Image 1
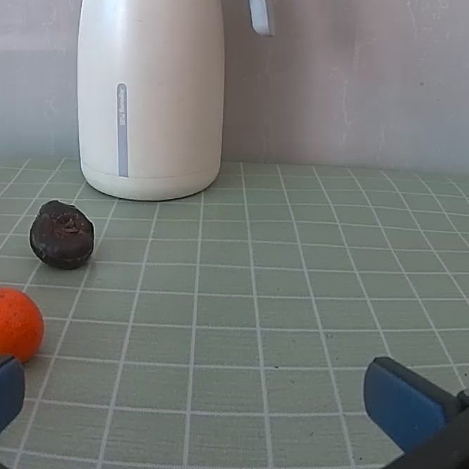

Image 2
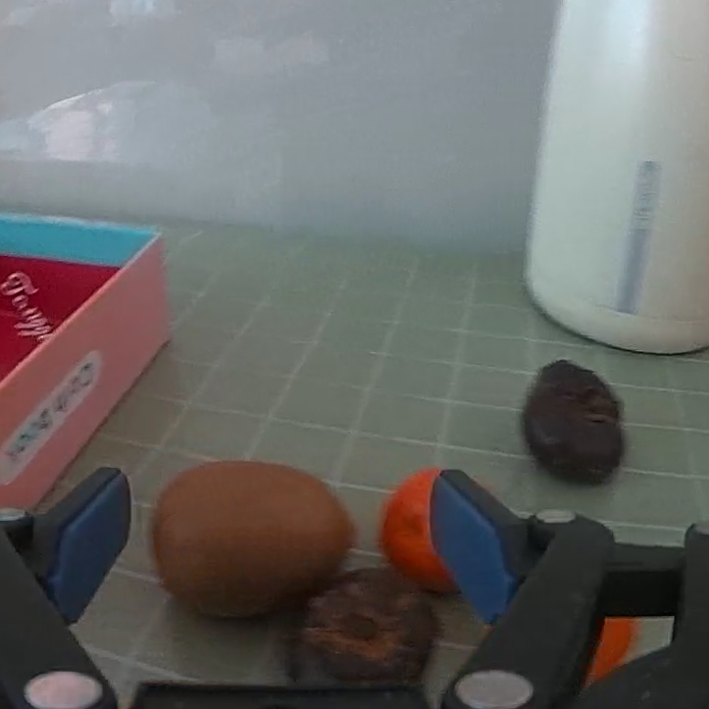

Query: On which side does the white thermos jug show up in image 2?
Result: right
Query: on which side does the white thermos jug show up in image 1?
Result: left
